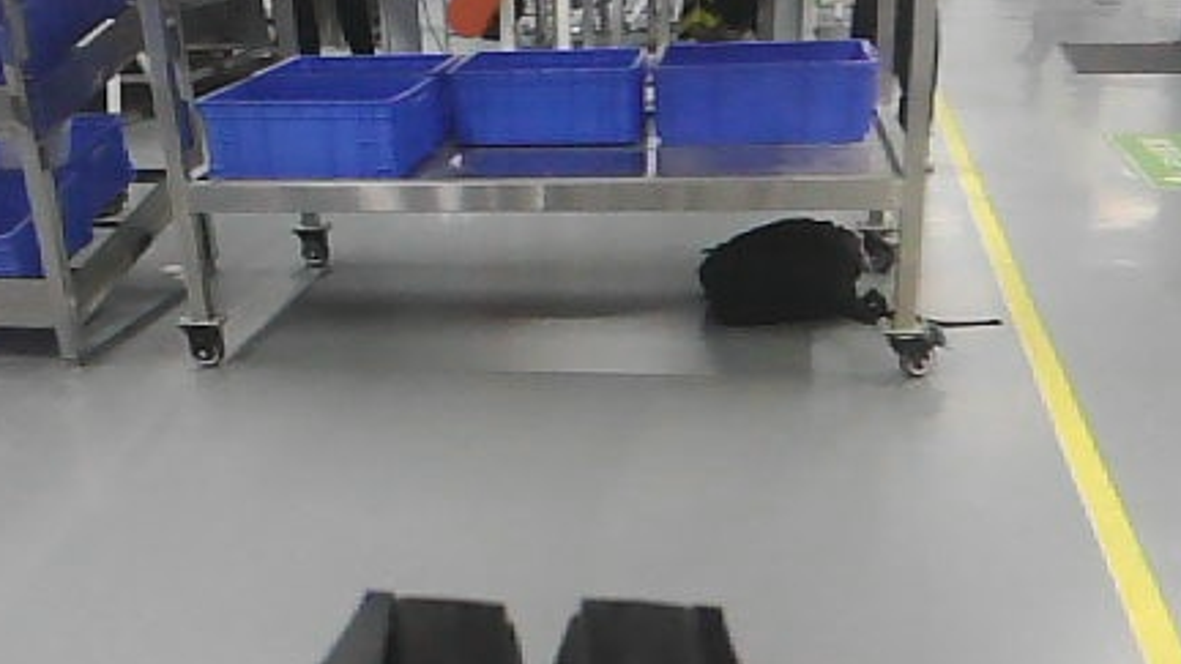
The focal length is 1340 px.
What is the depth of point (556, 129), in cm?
280.8
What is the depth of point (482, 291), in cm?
308.8
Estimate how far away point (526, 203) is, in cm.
251.4
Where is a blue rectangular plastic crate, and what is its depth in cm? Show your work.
Pixel: (515, 99)
Endpoints: (452, 99), (644, 95)
Size in pixels = √((644 - 452)² + (99 - 95)²) = 192 px
Real size ≈ 40.0 cm
Distance = focal length · real size / size in pixels = 1340 · 40.0 / 192 = 279.2 cm
